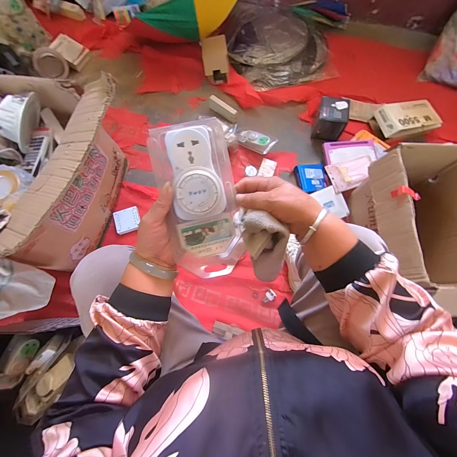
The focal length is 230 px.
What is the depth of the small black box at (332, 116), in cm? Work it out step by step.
Edges: (329, 96), (329, 141)
True size ≈ 18.1 cm
Apparent size = 141 − 96 = 45 px
Distance = focal length × true size / apparent size = 230 × 18.1 / 45 = 92.5 cm
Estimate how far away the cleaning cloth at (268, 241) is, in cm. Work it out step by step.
Edges: (265, 211), (265, 282)
True size ≈ 11.1 cm
Apparent size = 282 − 211 = 71 px
Distance = focal length × true size / apparent size = 230 × 11.1 / 71 = 36.0 cm
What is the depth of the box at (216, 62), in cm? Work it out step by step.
Edges: (211, 36), (219, 83)
True size ≈ 20.9 cm
Apparent size = √((219 − 211)² + (83 − 36)²) = 48 px
Distance = focal length × true size / apparent size = 230 × 20.9 / 48 = 100.1 cm
